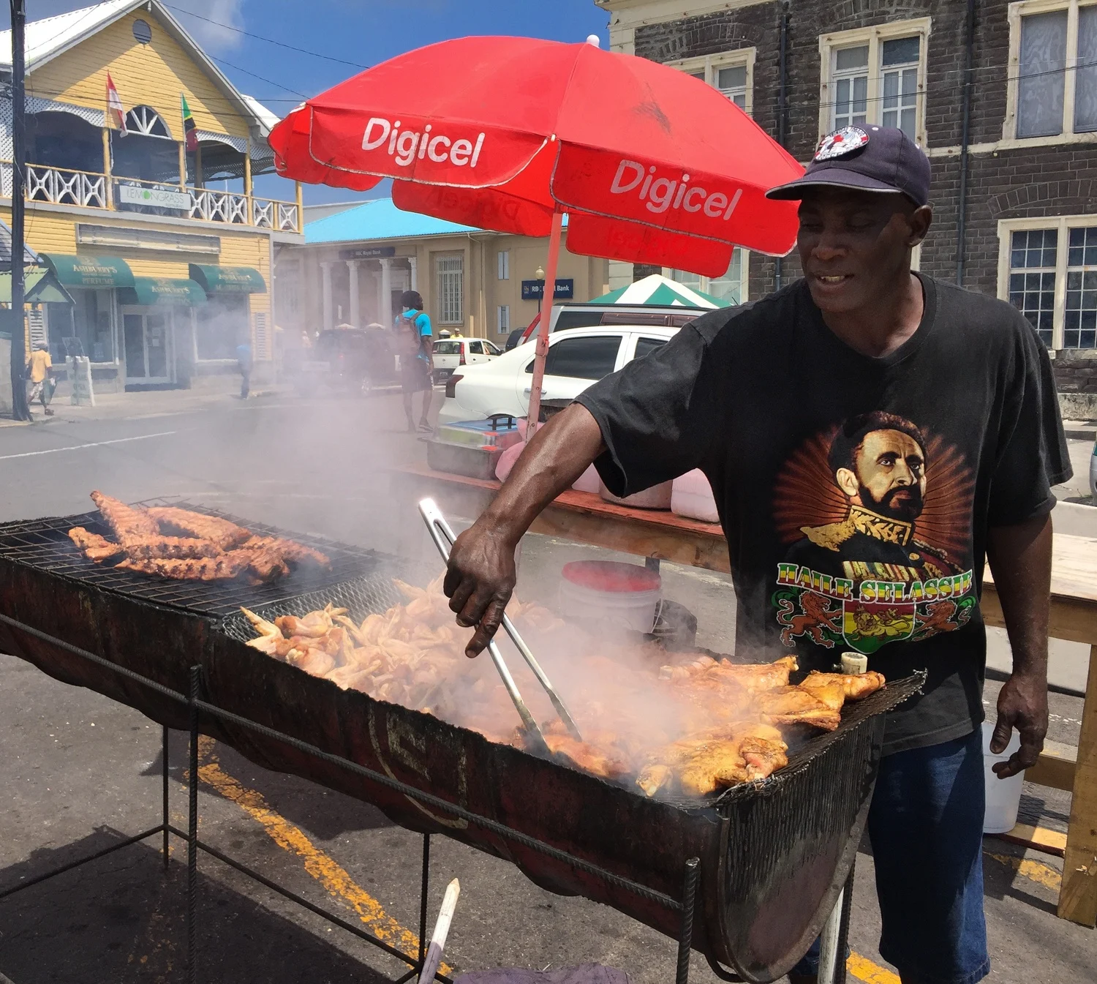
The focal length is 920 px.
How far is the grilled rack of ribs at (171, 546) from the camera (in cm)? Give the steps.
Edge pixels: (123, 548), (221, 548)
Actual size ≈ 37.9 cm
Apparent size = 221 − 123 = 98 px
Distance from the camera = focal length × actual size ÷ apparent size = 920 × 37.9 ÷ 98 = 355.8 cm
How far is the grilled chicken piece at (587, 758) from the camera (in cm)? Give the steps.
Edge pixels: (544, 734), (626, 775)
Actual size ≈ 19.2 cm
Apparent size = √((626 − 544)² + (775 − 734)²) = 92 px
Distance from the camera = focal length × actual size ÷ apparent size = 920 × 19.2 ÷ 92 = 192.0 cm
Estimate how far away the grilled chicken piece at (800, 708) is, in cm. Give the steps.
Edge pixels: (757, 701), (843, 701)
Actual size ≈ 18.9 cm
Apparent size = 843 − 757 = 86 px
Distance from the camera = focal length × actual size ÷ apparent size = 920 × 18.9 ÷ 86 = 202.2 cm
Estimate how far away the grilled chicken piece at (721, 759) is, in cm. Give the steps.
Edge pixels: (636, 782), (785, 743)
Actual size ≈ 30.7 cm
Apparent size = √((785 − 636)² + (782 − 743)²) = 154 px
Distance from the camera = focal length × actual size ÷ apparent size = 920 × 30.7 ÷ 154 = 183.4 cm
